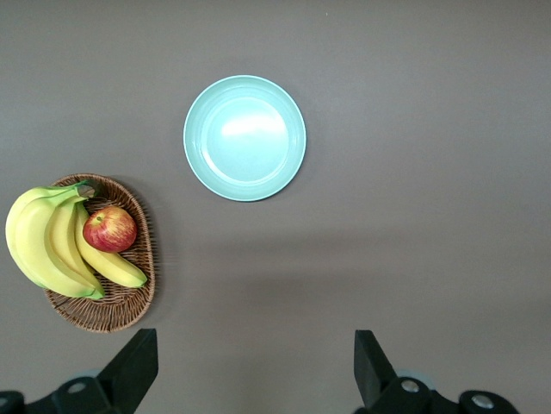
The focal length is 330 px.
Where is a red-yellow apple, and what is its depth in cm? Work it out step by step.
Position in the image: (109, 230)
Opposite edges: (93, 213), (128, 248)
Size in pixels = √((128 − 93)² + (248 − 213)²) = 49 px
Physical size ≈ 7.8 cm
Depth = focal length × physical size ÷ size in pixels = 330 × 7.8 ÷ 49 = 52.5 cm
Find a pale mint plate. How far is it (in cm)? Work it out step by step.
Position in the image: (244, 127)
Opposite edges: (244, 75), (244, 201)
Size in pixels = 201 − 75 = 126 px
Physical size ≈ 20.0 cm
Depth = focal length × physical size ÷ size in pixels = 330 × 20.0 ÷ 126 = 52.4 cm
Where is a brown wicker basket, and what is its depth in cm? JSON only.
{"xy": [123, 306], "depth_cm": 60.0}
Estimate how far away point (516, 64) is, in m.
0.518
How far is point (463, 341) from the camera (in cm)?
58.2
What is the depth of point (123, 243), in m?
0.540
